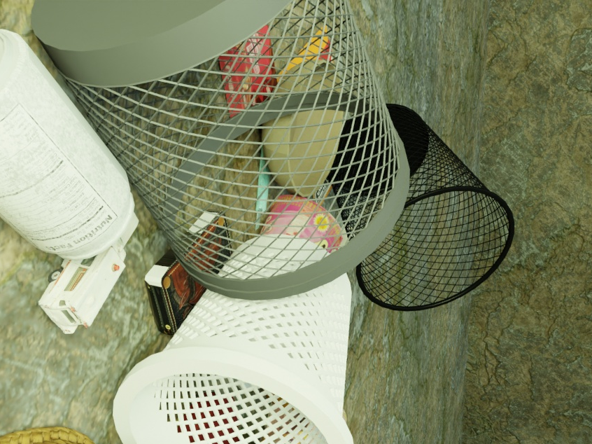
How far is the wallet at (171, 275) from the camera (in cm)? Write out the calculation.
Opposite edges: (224, 216), (152, 314)
Actual span across the view ≈ 11.8 cm
Span in pixels = √((224 - 152)² + (314 - 216)²) = 122 px
Focal length ≈ 640 px
Depth = focal length × actual span / span in pixels = 640 × 11.8 / 122 = 61.9 cm
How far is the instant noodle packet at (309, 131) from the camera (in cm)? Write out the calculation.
Opposite edges: (326, 26), (281, 185)
Actual span across the view ≈ 22.1 cm
Span in pixels = √((326 - 281)² + (185 - 26)²) = 165 px
Depth = focal length × actual span / span in pixels = 640 × 22.1 / 165 = 85.7 cm
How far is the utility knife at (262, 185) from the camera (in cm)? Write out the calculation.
Opposite edges: (262, 149), (258, 229)
Actual span across the view ≈ 9.4 cm
Span in pixels = √((262 - 258)² + (229 - 149)²) = 80 px
Depth = focal length × actual span / span in pixels = 640 × 9.4 / 80 = 75.2 cm
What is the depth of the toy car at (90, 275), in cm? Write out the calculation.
Opposite edges: (133, 212), (62, 331)
Actual span across the view ≈ 10.4 cm
Span in pixels = √((133 - 62)² + (331 - 212)²) = 139 px
Depth = focal length × actual span / span in pixels = 640 × 10.4 / 139 = 47.9 cm
